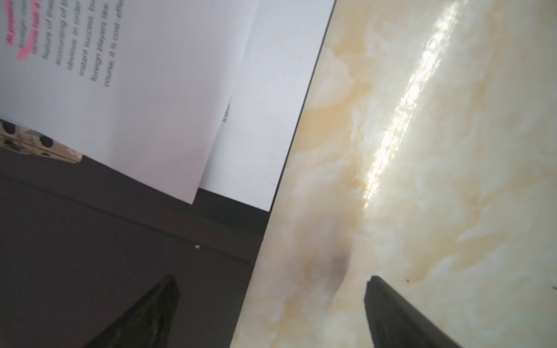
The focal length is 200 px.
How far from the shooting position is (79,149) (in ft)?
0.336

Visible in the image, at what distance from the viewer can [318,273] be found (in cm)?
11.6

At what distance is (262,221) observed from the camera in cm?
10.7

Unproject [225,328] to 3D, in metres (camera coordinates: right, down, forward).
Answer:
(-0.035, 0.095, 0.130)

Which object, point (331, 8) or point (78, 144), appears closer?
point (331, 8)

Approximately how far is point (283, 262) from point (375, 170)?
69mm

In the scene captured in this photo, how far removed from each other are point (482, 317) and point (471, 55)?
0.129 metres

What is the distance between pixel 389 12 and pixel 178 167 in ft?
0.375

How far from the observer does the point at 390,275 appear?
113mm

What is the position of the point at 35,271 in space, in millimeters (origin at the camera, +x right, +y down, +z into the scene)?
(-167, 62, 130)

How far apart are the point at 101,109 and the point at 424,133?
0.512 feet

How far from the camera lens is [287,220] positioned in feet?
0.357

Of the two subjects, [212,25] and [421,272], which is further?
[421,272]

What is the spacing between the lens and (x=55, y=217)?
0.117 metres

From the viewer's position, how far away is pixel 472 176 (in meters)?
0.096

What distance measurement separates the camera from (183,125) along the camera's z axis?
0.096 metres

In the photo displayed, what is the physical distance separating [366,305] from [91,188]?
156 mm

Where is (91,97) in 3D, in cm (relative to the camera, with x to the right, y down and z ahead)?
(-9.3, -3.6, 9.5)

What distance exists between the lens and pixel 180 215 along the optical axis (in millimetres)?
110

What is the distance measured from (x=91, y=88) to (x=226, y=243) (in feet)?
0.329

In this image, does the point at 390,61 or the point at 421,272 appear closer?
the point at 390,61
